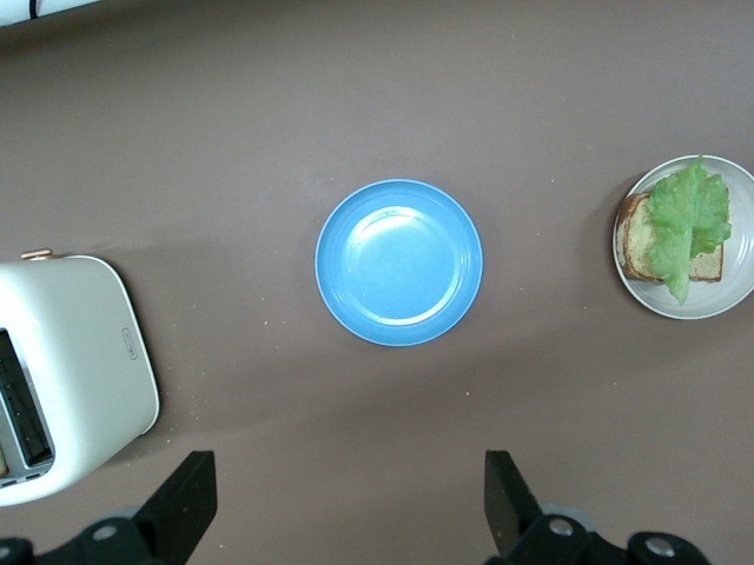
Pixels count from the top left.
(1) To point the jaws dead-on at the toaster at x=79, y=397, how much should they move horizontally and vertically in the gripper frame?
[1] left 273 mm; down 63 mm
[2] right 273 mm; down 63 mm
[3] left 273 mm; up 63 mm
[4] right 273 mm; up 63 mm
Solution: 1
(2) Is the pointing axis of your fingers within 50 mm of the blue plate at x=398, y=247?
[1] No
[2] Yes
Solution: 1
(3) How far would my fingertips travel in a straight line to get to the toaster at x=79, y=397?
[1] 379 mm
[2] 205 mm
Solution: 1
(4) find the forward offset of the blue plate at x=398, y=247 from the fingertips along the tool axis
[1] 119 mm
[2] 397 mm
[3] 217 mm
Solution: 2
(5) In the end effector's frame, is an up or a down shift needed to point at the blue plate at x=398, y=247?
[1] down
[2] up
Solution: 2
